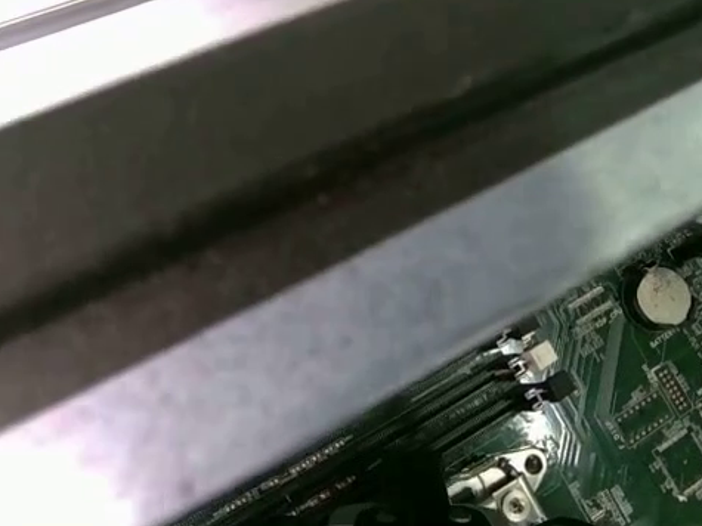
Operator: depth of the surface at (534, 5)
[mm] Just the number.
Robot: 30
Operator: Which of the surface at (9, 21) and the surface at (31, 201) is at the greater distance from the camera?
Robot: surface at (9, 21)
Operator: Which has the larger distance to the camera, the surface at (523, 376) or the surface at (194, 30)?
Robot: surface at (194, 30)
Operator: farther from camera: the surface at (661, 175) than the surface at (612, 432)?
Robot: Nope.
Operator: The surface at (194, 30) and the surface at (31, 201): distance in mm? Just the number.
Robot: 208
